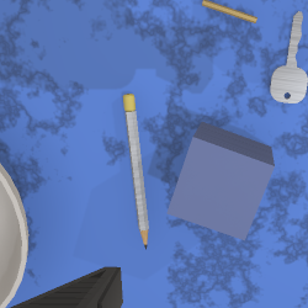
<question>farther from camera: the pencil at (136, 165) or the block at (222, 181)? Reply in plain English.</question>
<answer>The pencil, I'd say.</answer>
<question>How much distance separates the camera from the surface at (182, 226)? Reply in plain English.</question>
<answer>That's 31.9cm.</answer>
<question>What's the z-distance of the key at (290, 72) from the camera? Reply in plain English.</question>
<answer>27.7cm or so.</answer>
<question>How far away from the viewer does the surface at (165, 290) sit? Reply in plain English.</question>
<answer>About 33.4cm.</answer>
